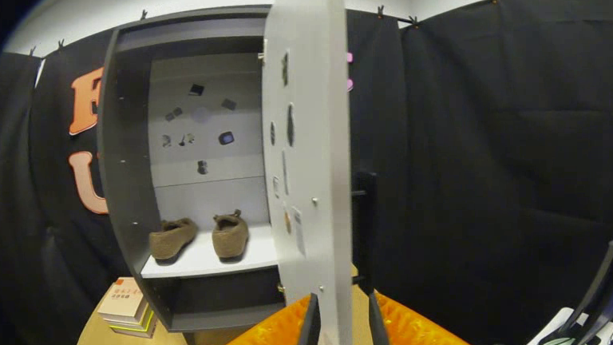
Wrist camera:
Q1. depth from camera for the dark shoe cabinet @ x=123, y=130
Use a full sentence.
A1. Relative to the camera, the dark shoe cabinet @ x=123, y=130 sits at a depth of 47.6 centimeters.

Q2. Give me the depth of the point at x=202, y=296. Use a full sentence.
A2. The camera depth at the point at x=202, y=296 is 63.2 centimeters.

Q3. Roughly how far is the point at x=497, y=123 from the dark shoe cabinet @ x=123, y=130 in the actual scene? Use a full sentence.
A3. Between the point at x=497, y=123 and the dark shoe cabinet @ x=123, y=130, the distance is 107.2 centimeters.

